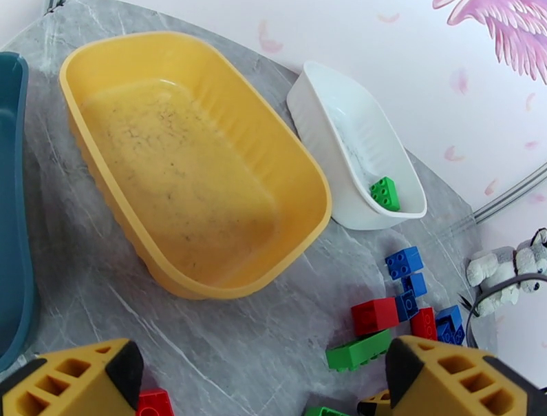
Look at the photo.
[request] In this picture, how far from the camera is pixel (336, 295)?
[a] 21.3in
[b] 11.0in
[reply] [b]
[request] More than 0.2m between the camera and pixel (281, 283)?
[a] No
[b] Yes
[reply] [b]
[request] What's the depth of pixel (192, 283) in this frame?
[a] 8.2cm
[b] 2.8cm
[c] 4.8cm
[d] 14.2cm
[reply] [d]
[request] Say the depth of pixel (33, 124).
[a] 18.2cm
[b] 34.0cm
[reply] [a]
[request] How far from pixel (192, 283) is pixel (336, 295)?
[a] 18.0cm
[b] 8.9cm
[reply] [a]
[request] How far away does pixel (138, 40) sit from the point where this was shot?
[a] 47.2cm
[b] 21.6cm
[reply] [b]
